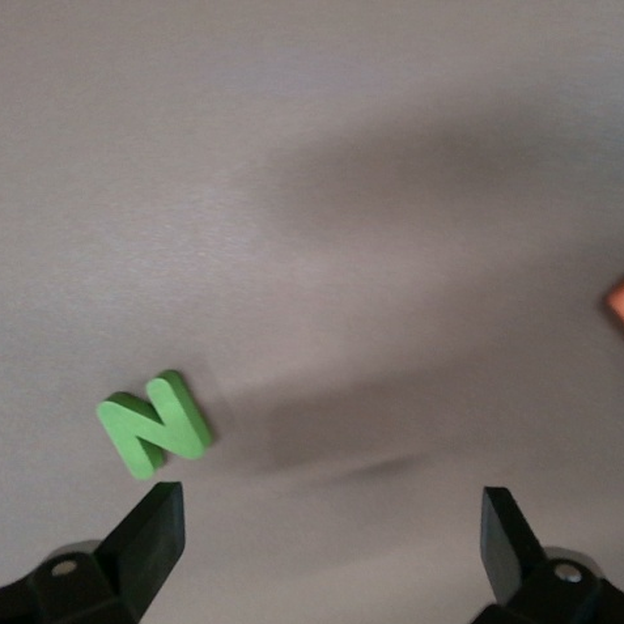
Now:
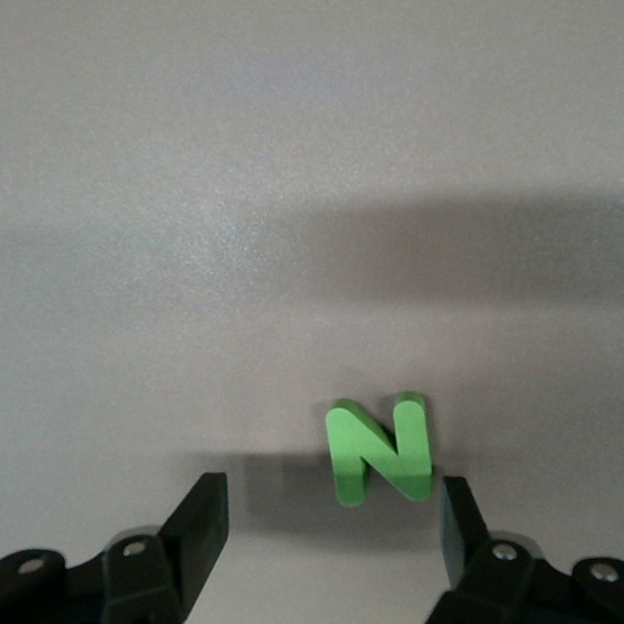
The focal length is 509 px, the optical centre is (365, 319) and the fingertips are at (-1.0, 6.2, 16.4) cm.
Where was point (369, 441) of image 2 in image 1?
[137, 421]
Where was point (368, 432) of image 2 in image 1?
[133, 414]
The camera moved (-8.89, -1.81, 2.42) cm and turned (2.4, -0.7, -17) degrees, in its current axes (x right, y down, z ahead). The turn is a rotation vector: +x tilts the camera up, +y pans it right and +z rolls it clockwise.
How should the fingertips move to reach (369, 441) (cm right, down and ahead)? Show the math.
In image 1: (137, 421)
Lens distortion: small
Corrected for the turn = (137, 421) rotated by (-2.4, 0.7, 17) degrees = (120, 372)
Shift in x = 120 - 369 = -249 px
Pixels from centre = 120 - 365 = -245 px
Depth = (focal length * move right - pixels from centre * move ahead) / shift = (509 * (-8.89) - (-245) * 2.42) / (-249) = (-4525.01 - (-592.9)) / (-249) = -3932.11 / (-249) = 15.8 cm
Right of the camera = (x - centre x) * depth / focal length = (369 - 365) * 15.8 / 509 = 0.1 cm
Down from the camera = (y - centre y) * depth / focal length = (441 - 319) * 15.8 / 509 = 3.8 cm
Offset = (right, down, depth) - fingertips = (0.1, 3.8, 15.8) - (-1.0, 6.2, 16.4) = (1.1, -2.4, -0.6) cm
If I closed now, would that point be between the fingertips? no
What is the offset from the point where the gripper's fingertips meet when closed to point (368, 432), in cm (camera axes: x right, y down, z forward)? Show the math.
In image 1: (133, 414)
Lens distortion: small
Corrected for the turn = (133, 414) rotated by (-2.4, 0.7, 17) degrees = (118, 364)
Shift in x = 118 - 368 = -250 px
Pixels from centre = 118 - 365 = -247 px
Depth = (focal length * move right - pixels from centre * move ahead) / shift = (509 * (-8.89) - (-247) * 2.42) / (-250) = (-4525.01 - (-597.74)) / (-250) = -3927.27 / (-250) = 15.7 cm
Right of the camera = (x - centre x) * depth / focal length = (368 - 365) * 15.7 / 509 = 0.1 cm
Down from the camera = (y - centre y) * depth / focal length = (432 - 319) * 15.7 / 509 = 3.5 cm
Offset = (right, down, depth) - fingertips = (0.1, 3.5, 15.7) - (-1.0, 6.2, 16.4) = (1.1, -2.7, -0.7) cm
If I closed now, would that point be between the fingertips? no
